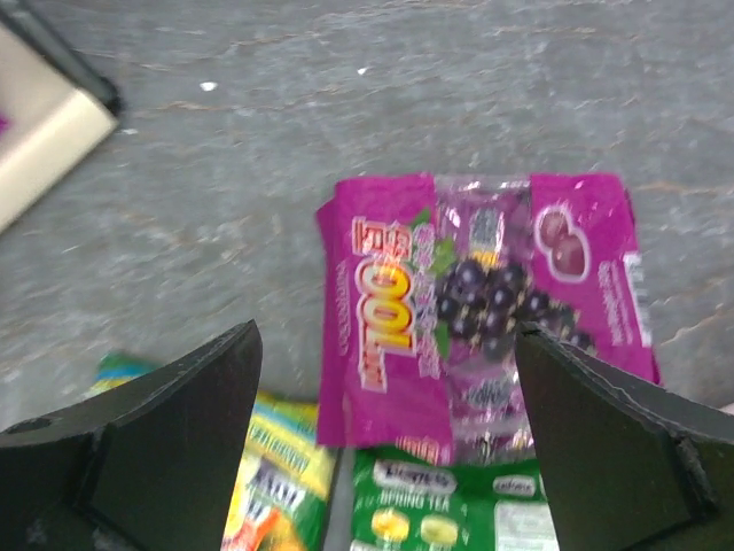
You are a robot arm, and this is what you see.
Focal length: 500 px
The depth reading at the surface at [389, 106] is 0.323 metres.
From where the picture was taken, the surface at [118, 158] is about 0.303 metres away.
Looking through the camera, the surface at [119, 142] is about 0.305 metres away.
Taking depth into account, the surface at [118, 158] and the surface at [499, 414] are 0.260 metres apart.
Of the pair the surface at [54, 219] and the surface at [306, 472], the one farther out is the surface at [54, 219].
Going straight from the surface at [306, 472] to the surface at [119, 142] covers 0.222 metres.
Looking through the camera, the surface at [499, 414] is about 0.226 metres away.
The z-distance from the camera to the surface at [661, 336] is 0.293 metres.
